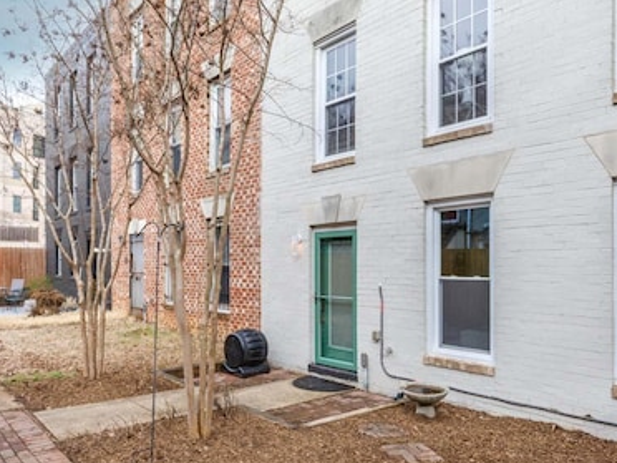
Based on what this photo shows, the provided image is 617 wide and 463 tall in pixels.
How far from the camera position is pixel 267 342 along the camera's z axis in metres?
8.71

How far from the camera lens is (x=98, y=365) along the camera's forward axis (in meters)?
7.81

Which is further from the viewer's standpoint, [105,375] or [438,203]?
[105,375]

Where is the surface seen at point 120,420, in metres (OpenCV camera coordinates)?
(-2.09, 2.11, 5.61)

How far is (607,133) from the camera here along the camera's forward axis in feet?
15.9

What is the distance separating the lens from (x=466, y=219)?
6.16 m

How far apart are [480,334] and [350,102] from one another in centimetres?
390

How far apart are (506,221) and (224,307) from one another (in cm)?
645

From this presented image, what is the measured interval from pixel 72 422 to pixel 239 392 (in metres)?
2.15

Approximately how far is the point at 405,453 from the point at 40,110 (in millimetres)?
7816

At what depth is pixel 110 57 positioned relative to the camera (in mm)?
5378

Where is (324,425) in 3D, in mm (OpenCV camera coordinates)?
(175, 2117, 5412)

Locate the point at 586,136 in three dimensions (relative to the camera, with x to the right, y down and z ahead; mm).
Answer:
(2728, -914, 5016)

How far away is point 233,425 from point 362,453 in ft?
4.99

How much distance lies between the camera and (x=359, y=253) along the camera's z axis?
23.9 ft

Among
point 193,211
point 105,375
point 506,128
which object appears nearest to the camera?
point 506,128

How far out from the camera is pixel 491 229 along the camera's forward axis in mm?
5777

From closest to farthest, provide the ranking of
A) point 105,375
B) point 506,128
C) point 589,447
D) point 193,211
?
point 589,447 → point 506,128 → point 105,375 → point 193,211

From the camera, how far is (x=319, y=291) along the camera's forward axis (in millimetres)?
8064

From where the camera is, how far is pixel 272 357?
871cm

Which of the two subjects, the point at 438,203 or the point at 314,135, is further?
the point at 314,135

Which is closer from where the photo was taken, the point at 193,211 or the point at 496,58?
the point at 496,58

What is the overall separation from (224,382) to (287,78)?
506cm
